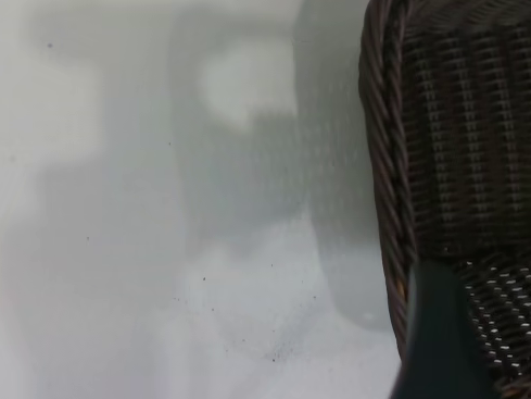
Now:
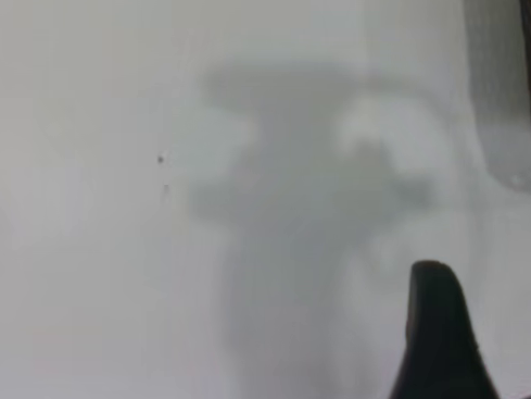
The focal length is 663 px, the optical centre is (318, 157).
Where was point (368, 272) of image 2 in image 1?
out of view
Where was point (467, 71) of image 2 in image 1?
[306, 190]
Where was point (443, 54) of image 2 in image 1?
[276, 171]
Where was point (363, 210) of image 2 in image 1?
[181, 374]
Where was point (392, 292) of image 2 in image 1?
out of view
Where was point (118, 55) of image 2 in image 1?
out of view
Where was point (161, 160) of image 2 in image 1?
out of view
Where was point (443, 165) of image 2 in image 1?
[281, 307]
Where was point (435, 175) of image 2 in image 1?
[272, 320]
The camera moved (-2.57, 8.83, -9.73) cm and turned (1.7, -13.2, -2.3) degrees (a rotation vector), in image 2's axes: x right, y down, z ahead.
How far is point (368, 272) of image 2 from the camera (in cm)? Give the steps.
In image 1: out of view, so can't triangulate
Depth ≈ 45.9 cm
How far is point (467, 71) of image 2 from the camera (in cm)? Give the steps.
In image 1: (306, 190)
Lens distortion: small
With the camera's turn undone = (306, 190) rotated by (-1.7, 13.2, 2.3) degrees = (459, 213)
Parallax in y = 213 - 71 = 142 px
Pixels from centre = 213 - 157 = 56 px
Depth = (focal length · move down - pixels from centre · move ahead) / parallax = (663 · 8.83 - 56 · (-9.73)) / 142 = (5854.29 - (-544.88)) / 142 = 6399.17 / 142 = 45.1 cm
